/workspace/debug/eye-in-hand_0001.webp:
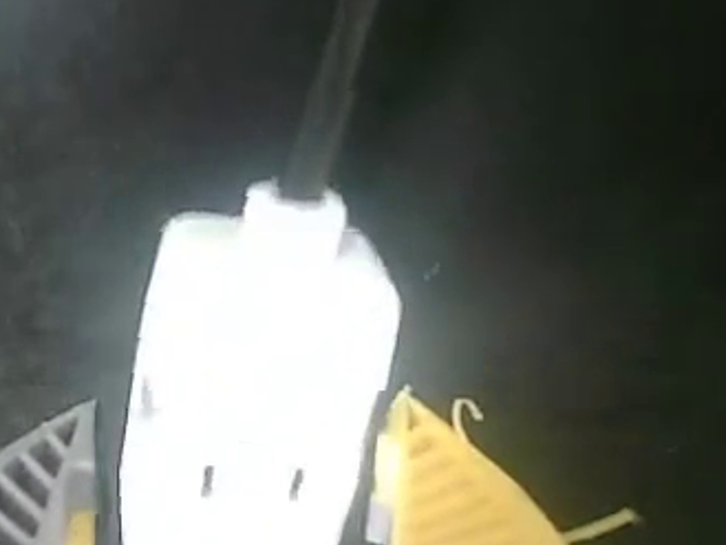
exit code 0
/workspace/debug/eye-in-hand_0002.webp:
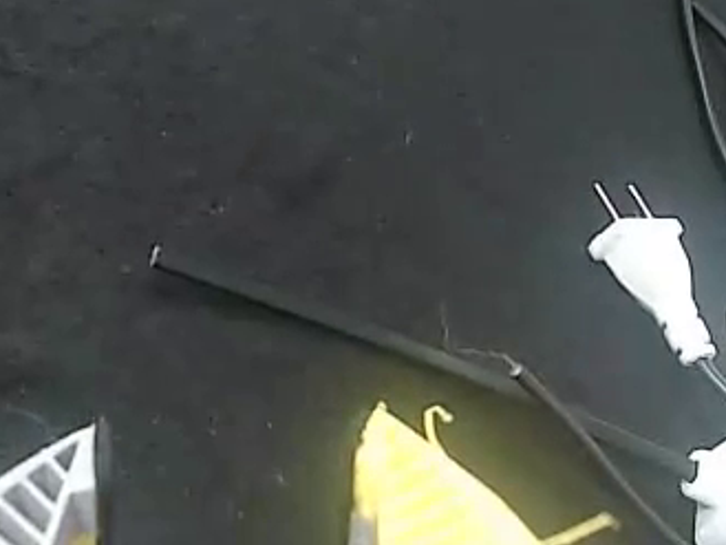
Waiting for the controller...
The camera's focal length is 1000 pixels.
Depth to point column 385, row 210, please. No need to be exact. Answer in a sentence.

Point column 385, row 210 lies at roughly 248 mm from the camera.

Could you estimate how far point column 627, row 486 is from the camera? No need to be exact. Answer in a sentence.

Relative to the camera, point column 627, row 486 sits at a depth of 226 mm.

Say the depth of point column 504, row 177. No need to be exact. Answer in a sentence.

The range from the camera to point column 504, row 177 is 271 mm.

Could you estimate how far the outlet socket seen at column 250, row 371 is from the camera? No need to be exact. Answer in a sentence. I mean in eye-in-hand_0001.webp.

The outlet socket seen at column 250, row 371 has a depth from the camera of 115 mm.

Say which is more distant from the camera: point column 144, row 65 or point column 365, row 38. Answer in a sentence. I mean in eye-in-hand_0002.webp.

Of point column 144, row 65 and point column 365, row 38, the one farther from the camera is point column 365, row 38.

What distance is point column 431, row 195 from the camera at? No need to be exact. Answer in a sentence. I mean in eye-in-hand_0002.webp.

The camera sees point column 431, row 195 at a depth of 257 mm.

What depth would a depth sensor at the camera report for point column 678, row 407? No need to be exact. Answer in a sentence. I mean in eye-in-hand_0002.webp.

Relative to the camera, point column 678, row 407 sits at a depth of 256 mm.

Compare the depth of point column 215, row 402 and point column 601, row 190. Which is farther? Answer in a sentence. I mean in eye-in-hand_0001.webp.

Checking point column 215, row 402 against point column 601, row 190, the farther from the camera turns out to be point column 601, row 190.

